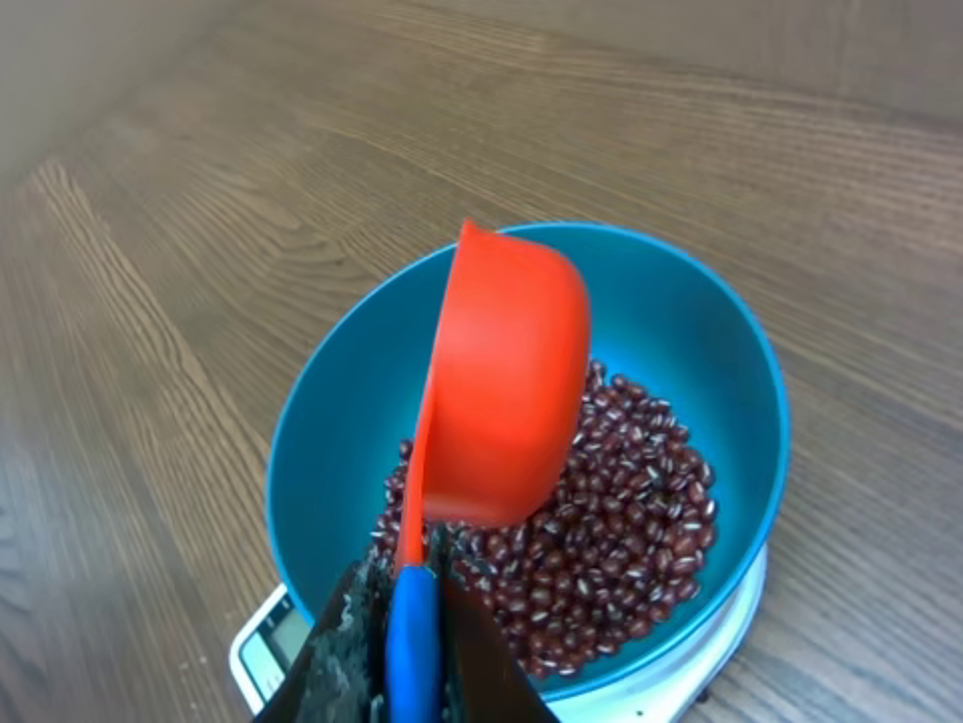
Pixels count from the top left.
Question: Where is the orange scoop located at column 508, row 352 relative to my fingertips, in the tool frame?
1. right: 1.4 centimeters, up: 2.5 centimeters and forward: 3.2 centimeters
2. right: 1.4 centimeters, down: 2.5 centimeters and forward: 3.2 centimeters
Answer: 1

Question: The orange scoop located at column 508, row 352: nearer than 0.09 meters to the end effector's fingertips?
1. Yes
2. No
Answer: 1

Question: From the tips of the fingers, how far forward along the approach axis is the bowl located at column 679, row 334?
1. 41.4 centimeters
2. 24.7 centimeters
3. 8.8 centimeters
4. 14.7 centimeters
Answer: 4

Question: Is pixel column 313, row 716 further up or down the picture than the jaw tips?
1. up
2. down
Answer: 2

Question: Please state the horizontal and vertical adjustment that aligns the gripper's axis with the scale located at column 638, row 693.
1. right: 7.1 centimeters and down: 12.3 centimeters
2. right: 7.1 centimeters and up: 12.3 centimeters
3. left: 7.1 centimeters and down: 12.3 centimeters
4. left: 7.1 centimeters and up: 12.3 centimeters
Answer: 1

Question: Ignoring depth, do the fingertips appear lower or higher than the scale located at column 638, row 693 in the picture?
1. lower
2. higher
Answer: 2

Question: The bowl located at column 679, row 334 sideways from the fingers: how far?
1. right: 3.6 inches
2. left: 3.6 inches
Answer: 1

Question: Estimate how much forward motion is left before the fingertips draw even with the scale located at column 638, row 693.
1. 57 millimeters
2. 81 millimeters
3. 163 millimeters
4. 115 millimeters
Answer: 2

